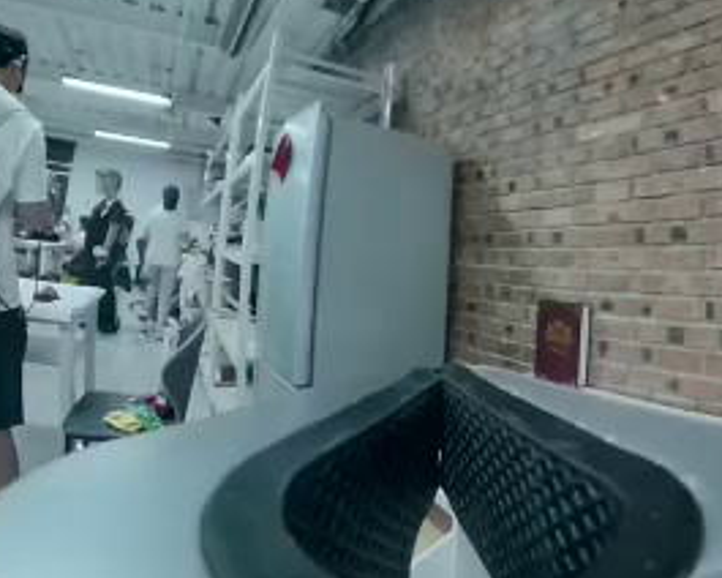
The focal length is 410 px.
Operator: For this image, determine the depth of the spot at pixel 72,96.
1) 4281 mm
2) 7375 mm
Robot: 1
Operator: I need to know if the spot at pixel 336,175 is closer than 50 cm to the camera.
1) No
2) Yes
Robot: 1
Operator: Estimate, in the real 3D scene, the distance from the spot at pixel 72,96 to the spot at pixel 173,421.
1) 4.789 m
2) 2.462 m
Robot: 1
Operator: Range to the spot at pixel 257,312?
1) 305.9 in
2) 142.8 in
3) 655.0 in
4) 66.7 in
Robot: 4
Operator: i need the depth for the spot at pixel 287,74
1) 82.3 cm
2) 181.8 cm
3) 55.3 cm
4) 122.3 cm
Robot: 2
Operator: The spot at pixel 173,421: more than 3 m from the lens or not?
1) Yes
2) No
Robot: 2
